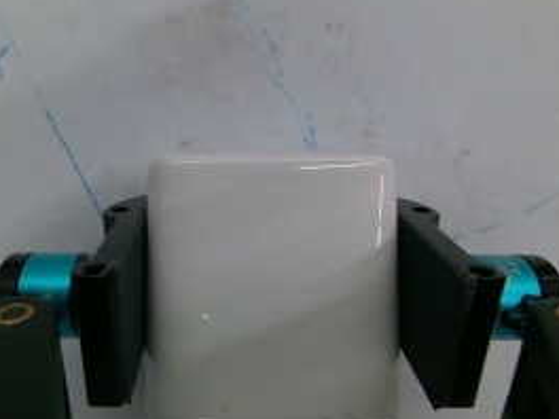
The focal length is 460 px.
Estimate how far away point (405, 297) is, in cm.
8.1
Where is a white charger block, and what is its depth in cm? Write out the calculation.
Location: (272, 348)
Endpoints: (151, 292), (397, 292)
Apparent size = 397 − 151 = 246 px
Physical size ≈ 4.3 cm
Distance from the camera = focal length × physical size ÷ apparent size = 460 × 4.3 ÷ 246 = 8.0 cm
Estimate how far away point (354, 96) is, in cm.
11.3
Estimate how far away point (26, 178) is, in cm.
11.2
